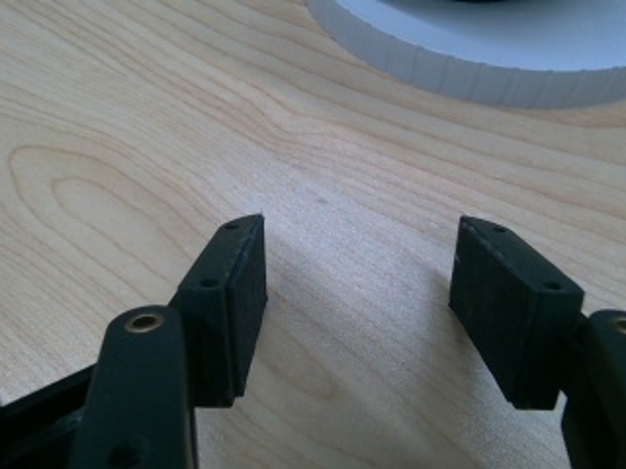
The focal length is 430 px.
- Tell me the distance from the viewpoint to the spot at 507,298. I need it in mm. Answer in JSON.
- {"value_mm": 73}
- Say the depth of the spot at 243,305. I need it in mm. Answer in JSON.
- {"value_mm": 76}
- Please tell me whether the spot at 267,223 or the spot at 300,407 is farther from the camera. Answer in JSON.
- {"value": "spot at 267,223"}
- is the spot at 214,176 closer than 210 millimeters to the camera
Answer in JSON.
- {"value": true}
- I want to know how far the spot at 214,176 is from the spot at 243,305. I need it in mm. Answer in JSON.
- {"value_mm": 64}
